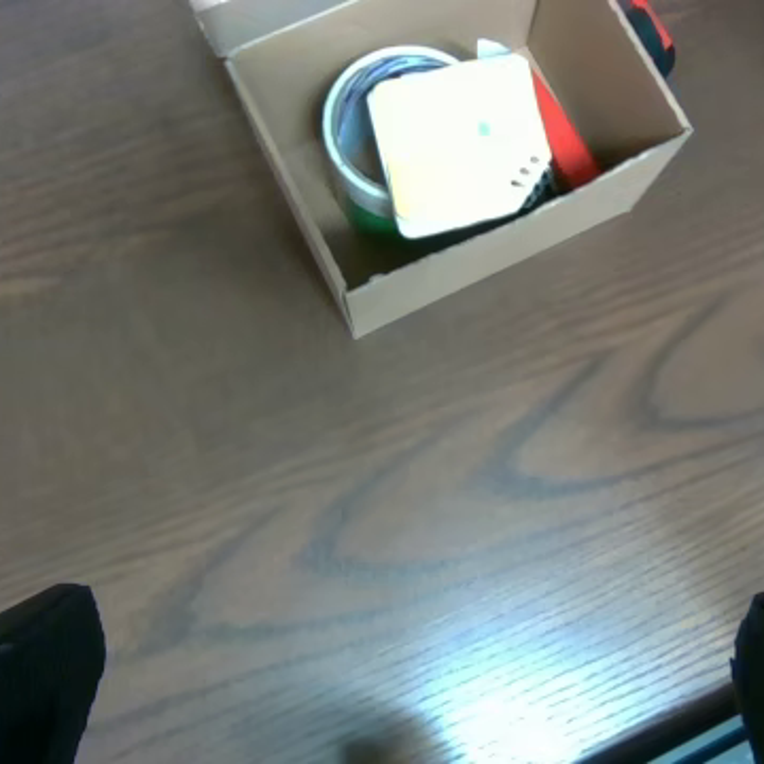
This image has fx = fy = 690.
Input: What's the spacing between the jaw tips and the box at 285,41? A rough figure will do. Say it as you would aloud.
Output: Thirty-three centimetres
